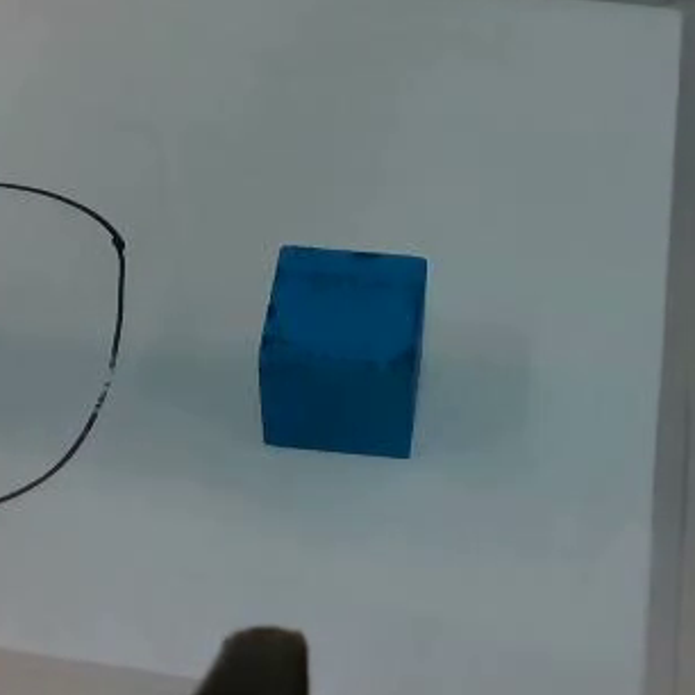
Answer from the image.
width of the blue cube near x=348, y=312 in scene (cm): 5
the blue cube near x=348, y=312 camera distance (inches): 17
